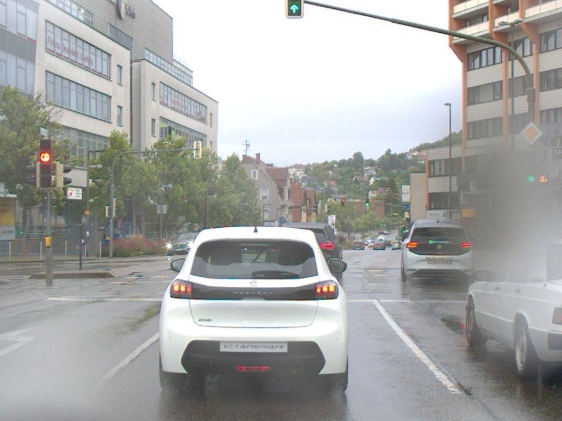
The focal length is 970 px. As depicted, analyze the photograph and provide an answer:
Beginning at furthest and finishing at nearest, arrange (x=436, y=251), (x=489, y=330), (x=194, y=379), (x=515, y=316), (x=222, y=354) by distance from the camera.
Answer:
(x=436, y=251) > (x=489, y=330) > (x=515, y=316) > (x=194, y=379) > (x=222, y=354)

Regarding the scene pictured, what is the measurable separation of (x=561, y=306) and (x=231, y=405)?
3.17 metres

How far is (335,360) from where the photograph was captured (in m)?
7.98

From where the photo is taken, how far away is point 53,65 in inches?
2804

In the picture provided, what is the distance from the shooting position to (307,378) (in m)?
7.89

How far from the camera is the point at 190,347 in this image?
7.94 m

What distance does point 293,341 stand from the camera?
787 centimetres

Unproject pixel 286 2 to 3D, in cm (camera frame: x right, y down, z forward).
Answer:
(13, -475, 2321)

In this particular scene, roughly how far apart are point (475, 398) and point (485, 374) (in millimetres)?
1052

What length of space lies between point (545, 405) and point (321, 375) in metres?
2.06

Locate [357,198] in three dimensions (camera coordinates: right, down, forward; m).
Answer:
(0.63, -0.09, 8.03)

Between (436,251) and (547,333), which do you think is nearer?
(547,333)

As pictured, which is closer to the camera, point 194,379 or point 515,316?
point 194,379

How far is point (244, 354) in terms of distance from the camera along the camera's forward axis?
25.9 ft

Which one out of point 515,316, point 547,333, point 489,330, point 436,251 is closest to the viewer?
point 547,333

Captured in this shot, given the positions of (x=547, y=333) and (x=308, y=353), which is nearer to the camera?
(x=308, y=353)

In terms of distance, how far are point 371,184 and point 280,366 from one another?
63.4 inches

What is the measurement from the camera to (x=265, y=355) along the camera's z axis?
793 cm

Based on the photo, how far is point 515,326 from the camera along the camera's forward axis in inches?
395

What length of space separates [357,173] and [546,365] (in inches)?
107

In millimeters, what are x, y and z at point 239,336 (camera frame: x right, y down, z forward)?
(-340, 985, 7866)

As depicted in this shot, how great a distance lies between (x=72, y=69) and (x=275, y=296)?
70.1 metres

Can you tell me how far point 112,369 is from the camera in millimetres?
9721
